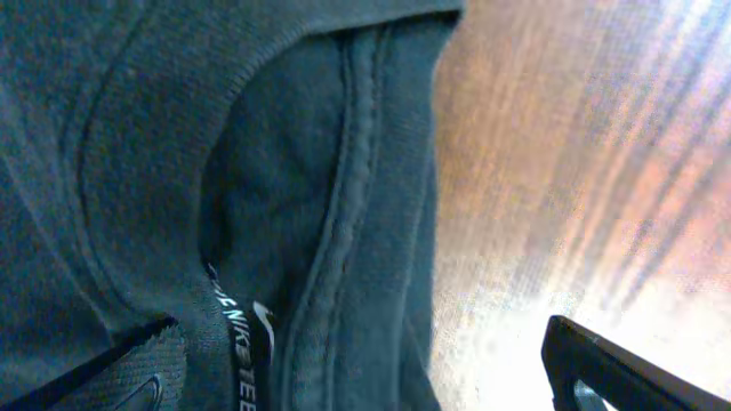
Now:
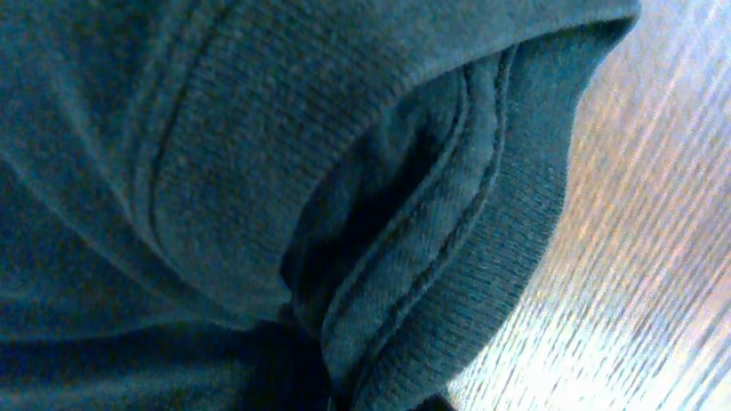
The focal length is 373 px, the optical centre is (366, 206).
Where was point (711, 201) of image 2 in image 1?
[563, 138]
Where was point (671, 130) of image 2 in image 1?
[527, 87]
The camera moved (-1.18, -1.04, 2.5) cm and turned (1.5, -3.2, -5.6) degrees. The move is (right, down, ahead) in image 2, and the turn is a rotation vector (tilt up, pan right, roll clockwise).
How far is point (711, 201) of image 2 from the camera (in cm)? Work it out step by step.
Match in image 1: (563, 138)
Lens distortion: small
Corrected for the turn = (563, 138) rotated by (-1.5, 3.2, 5.6) degrees = (595, 167)
Parallax in x = 595 − 711 = -116 px
Pixels from centre = 595 − 366 = 229 px
Depth = (focal length × move right − pixels from centre × move ahead) / parallax = (373 × (-1.18) − 229 × 2.5) / (-116) = (-440.14 − 572.5) / (-116) = -1012.64 / (-116) = 8.7 cm
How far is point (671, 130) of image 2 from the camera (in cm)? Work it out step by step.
Match in image 1: (527, 87)
Lens distortion: small
Corrected for the turn = (527, 87) rotated by (-1.5, 3.2, 5.6) degrees = (562, 112)
Parallax in x = 562 − 671 = -109 px
Pixels from centre = 562 − 366 = 196 px
Depth = (focal length × move right − pixels from centre × move ahead) / parallax = (373 × (-1.18) − 196 × 2.5) / (-109) = (-440.14 − 490) / (-109) = -930.14 / (-109) = 8.5 cm
